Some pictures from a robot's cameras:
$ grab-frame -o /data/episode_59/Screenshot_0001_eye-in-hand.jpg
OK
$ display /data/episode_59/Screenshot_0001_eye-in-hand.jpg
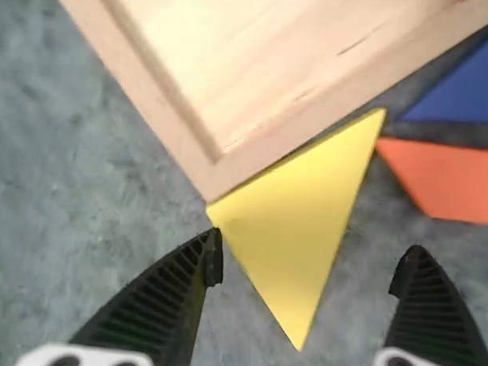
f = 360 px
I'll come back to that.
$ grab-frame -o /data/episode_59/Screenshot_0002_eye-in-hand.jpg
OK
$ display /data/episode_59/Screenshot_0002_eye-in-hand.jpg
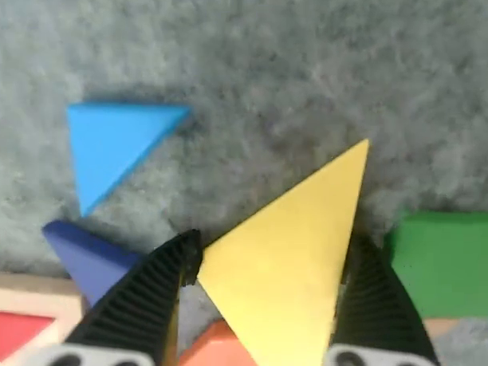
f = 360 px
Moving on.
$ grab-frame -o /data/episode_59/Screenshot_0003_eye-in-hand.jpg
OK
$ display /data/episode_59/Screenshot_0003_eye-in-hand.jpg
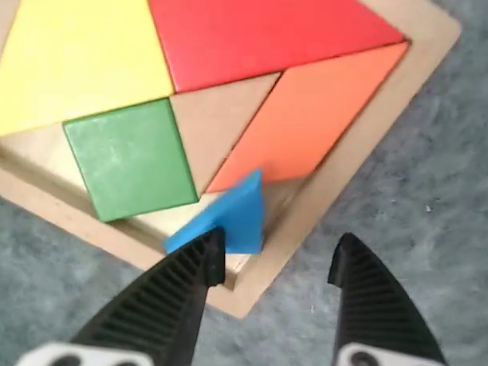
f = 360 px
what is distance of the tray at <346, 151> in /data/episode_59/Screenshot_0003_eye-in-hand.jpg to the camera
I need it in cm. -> Approx. 11.4 cm.
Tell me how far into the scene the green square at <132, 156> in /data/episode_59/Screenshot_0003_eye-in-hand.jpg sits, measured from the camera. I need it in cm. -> Approx. 12.2 cm.
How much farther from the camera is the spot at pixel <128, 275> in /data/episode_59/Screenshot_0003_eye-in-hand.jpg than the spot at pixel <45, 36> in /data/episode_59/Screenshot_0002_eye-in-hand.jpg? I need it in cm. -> 4.0 cm.
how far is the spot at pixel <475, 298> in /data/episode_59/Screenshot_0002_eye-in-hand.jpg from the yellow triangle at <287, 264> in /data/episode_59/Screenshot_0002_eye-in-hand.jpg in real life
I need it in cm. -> Approx. 6.0 cm.
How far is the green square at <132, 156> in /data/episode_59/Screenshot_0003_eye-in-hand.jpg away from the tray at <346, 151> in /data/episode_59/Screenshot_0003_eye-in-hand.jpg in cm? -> Approx. 7.0 cm.
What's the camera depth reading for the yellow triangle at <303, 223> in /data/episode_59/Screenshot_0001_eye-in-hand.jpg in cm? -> Approx. 13.2 cm.
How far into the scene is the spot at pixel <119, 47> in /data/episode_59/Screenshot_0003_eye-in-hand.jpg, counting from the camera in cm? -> Approx. 11.2 cm.
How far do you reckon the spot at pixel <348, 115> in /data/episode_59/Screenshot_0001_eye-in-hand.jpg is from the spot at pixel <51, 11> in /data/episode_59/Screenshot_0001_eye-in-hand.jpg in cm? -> Approx. 10.7 cm.
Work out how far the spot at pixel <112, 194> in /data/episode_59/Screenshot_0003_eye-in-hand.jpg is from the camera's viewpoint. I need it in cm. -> Approx. 12.6 cm.
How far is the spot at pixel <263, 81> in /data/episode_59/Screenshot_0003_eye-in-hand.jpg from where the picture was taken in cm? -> Approx. 11.2 cm.
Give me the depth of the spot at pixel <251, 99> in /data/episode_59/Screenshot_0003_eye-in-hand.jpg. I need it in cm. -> Approx. 11.4 cm.
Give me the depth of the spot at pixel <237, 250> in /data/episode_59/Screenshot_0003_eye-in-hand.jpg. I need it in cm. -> Approx. 13.2 cm.
